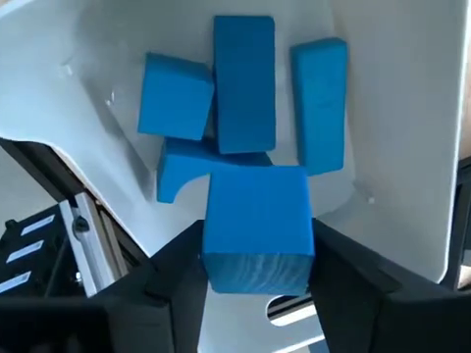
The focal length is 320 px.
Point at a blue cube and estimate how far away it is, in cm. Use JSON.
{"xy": [177, 92], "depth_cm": 13.7}
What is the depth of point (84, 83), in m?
0.15
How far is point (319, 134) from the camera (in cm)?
17.5
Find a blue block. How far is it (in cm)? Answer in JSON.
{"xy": [318, 57], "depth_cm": 15.3}
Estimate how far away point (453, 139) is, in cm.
11.6
